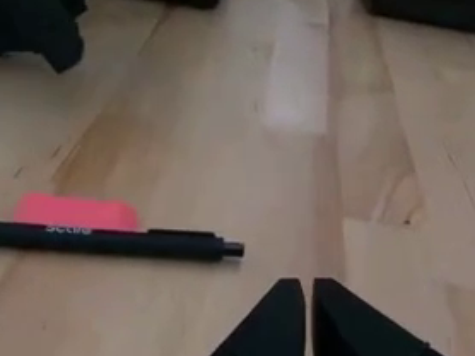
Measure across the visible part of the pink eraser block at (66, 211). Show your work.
Physical size ≈ 5.1 cm
Endpoints: (18, 207), (137, 217)
Size in pixels = √((137 − 18)² + (217 − 207)²) = 119 px
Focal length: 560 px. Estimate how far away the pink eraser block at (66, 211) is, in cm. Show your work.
Distance = focal length × physical size ÷ size in pixels = 560 × 5.1 ÷ 119 = 24.0 cm
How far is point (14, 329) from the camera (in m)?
0.200
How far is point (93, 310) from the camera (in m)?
0.212
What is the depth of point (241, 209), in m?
0.274
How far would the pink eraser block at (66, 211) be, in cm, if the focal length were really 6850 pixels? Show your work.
Distance = focal length × physical size ÷ size in pixels = 6850 × 5.1 ÷ 119 = 293.6 cm
